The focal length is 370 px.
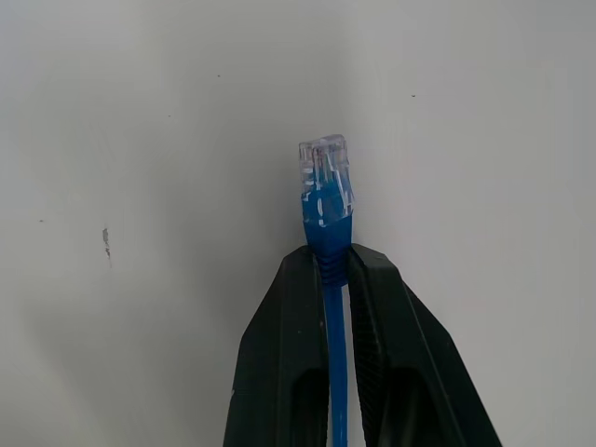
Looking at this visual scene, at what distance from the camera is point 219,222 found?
9.8cm

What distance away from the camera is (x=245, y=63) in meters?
0.092

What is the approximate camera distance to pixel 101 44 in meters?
0.081

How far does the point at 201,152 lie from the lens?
9.3 cm

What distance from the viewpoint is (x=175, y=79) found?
8.8cm

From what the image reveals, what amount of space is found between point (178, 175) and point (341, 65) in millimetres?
53

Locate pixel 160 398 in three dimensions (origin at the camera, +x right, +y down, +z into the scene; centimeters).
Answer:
(-3.8, 5.1, 10.5)

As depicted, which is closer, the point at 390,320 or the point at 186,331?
the point at 390,320

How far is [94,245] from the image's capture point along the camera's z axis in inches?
3.59

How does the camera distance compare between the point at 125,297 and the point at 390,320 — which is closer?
the point at 390,320

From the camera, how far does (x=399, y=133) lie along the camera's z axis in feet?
0.365

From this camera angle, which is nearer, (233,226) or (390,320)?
(390,320)

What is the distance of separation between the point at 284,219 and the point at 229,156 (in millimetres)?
23

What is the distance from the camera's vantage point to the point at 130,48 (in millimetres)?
83

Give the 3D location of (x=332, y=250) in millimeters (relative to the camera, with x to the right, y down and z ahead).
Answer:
(9, 6, 88)

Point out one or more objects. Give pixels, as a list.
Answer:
- blue cable (326, 233)

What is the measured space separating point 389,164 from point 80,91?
3.30 inches

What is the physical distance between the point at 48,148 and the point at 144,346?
56 mm
